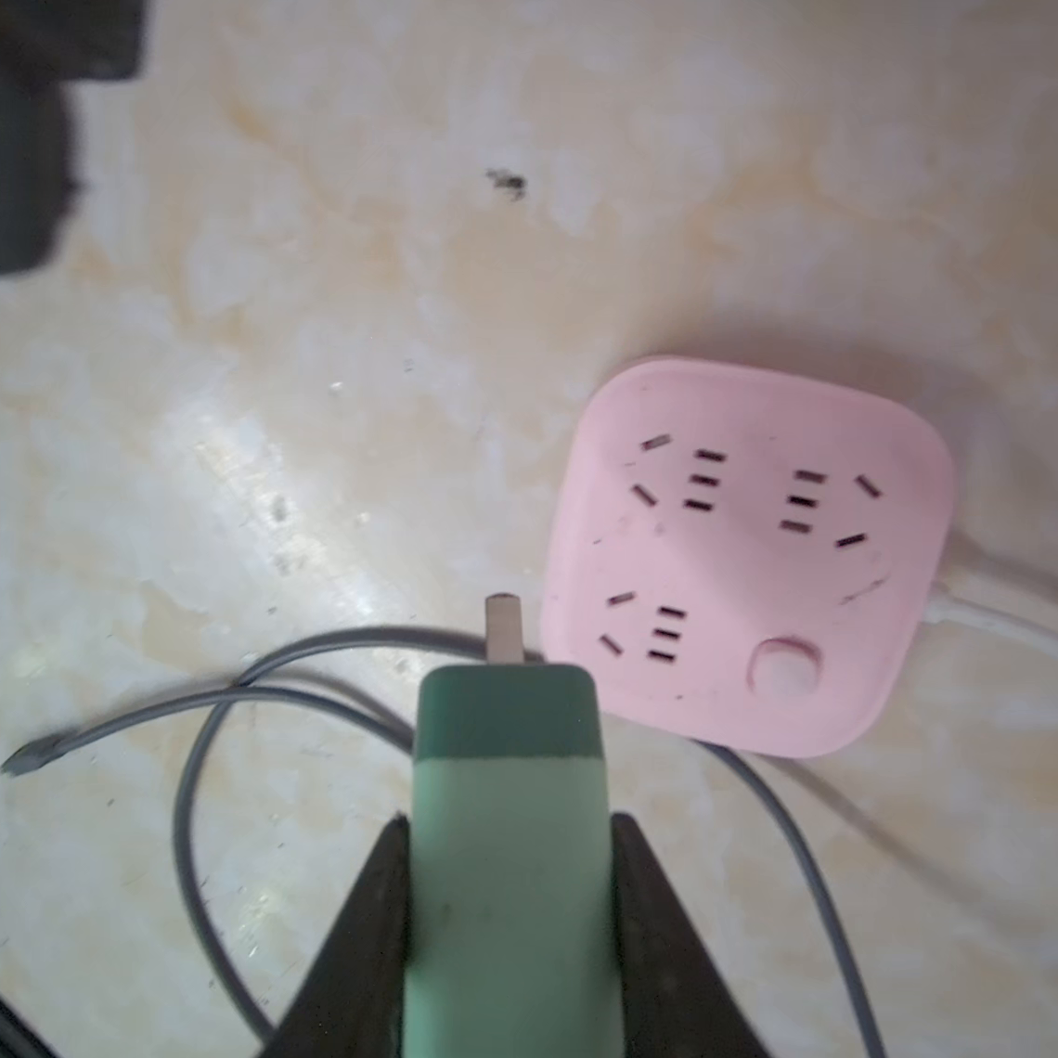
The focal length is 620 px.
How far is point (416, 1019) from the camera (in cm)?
7.3
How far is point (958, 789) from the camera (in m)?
0.198
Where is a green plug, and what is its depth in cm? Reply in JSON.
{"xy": [513, 985], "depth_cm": 7.2}
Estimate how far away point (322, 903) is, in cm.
25.2
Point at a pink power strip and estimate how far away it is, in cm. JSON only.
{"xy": [754, 494], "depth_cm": 16.0}
